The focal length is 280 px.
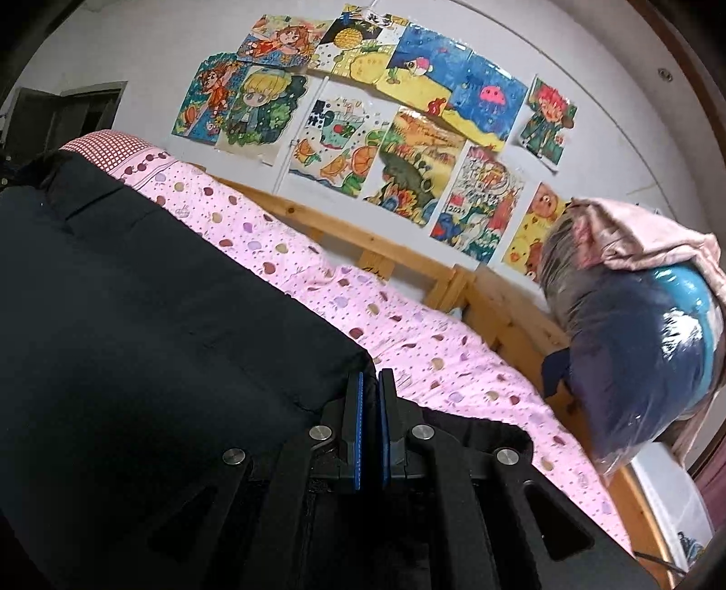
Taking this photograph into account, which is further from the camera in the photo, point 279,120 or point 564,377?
point 279,120

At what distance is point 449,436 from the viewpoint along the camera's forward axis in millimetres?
74

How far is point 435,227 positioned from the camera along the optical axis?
3.046 ft

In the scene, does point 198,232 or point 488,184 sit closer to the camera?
point 198,232

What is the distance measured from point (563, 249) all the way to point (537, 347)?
214 mm

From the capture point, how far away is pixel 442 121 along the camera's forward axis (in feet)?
2.53

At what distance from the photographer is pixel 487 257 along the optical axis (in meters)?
0.97

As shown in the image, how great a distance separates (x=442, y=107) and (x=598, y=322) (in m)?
0.82

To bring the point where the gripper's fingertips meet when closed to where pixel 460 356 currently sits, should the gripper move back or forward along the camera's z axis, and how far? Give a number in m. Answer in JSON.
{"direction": "forward", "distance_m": 0.256}

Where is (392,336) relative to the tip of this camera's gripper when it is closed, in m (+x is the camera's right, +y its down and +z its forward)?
(0.037, 0.004, 0.248)

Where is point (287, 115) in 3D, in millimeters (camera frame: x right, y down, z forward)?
(-253, -636, 762)

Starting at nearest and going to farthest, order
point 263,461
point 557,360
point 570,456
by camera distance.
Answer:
point 263,461, point 570,456, point 557,360

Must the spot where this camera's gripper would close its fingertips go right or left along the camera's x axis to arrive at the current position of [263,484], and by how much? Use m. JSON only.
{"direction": "left", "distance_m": 0.028}

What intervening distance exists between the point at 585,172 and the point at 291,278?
121.8cm

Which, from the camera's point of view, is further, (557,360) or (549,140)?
(549,140)

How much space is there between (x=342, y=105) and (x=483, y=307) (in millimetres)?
785

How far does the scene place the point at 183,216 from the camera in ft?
1.06

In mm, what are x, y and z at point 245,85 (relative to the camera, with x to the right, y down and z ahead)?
(-415, -777, 699)

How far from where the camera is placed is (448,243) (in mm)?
952

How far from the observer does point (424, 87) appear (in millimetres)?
717

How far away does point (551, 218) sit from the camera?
2.952ft

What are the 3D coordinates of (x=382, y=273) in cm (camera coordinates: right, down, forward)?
(6.2, -10.9, 92.9)

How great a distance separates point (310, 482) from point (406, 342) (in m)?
0.32

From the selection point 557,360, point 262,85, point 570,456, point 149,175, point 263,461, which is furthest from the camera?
point 262,85

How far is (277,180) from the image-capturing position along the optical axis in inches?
33.73

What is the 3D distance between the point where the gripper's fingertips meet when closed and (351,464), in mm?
61

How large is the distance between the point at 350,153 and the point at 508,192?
57.4 cm
